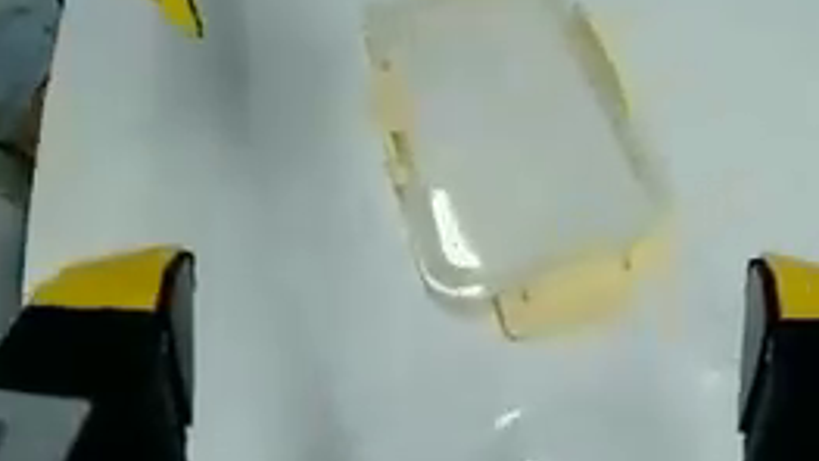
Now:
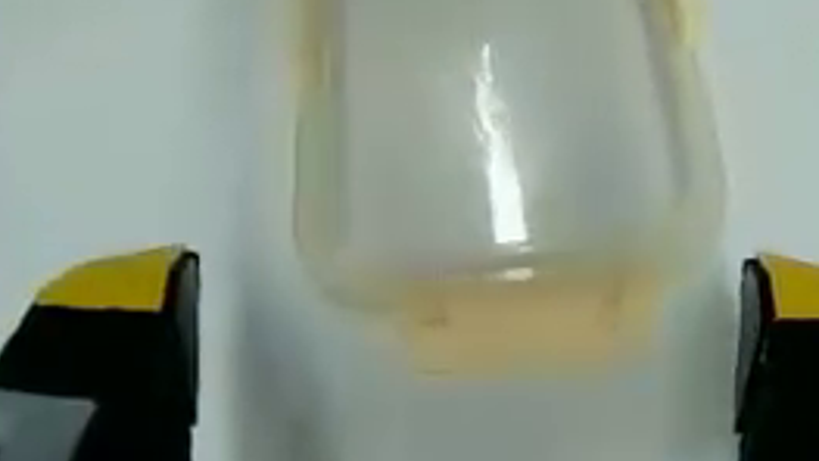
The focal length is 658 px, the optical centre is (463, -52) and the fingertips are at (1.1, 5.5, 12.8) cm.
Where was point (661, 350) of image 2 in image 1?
[653, 314]
